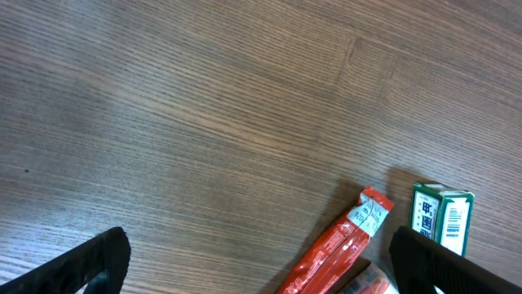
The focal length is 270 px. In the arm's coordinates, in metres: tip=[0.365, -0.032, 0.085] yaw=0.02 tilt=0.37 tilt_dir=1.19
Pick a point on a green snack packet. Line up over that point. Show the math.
Green snack packet: at (441, 202)
Where the gripper would land: (241, 177)
Offset right in the picture ≈ 0.141 m
Offset up in the picture ≈ -0.016 m
Picture right, in the arm's axes = (cos(yaw), sin(yaw)) = (cos(0.02), sin(0.02)) = (1.000, 0.020)
Picture up, in the arm's axes = (-sin(yaw), cos(yaw)) = (-0.020, 1.000)
Move = offset right * picture right + offset up * picture up = 0.141 * (1.000, 0.020) + (-0.016) * (-0.020, 1.000) = (0.141, -0.013) m
Target = tip + move = (0.365, -0.032) + (0.141, -0.013) = (0.506, -0.045) m
Length of the move = sqrt(0.141^2 + (-0.013)^2) = 0.142 m
Lined up to begin with (within 0.02 m)? 0.142 >= 0.02, so no
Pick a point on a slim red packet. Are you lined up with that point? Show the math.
Slim red packet: at (339, 245)
Where the gripper would land: (241, 177)
Offset right in the picture ≈ 0.072 m
Offset up in the picture ≈ -0.050 m
Picture right, in the arm's axes = (cos(yaw), sin(yaw)) = (cos(0.02), sin(0.02)) = (1.000, 0.020)
Picture up, in the arm's axes = (-sin(yaw), cos(yaw)) = (-0.020, 1.000)
Move = offset right * picture right + offset up * picture up = 0.072 * (1.000, 0.020) + (-0.050) * (-0.020, 1.000) = (0.073, -0.049) m
Target = tip + move = (0.365, -0.032) + (0.073, -0.049) = (0.438, -0.081) m
Length of the move = sqrt(0.073^2 + (-0.049)^2) = 0.088 m
Lined up (within 0.02 m)? 0.088 >= 0.02, so no
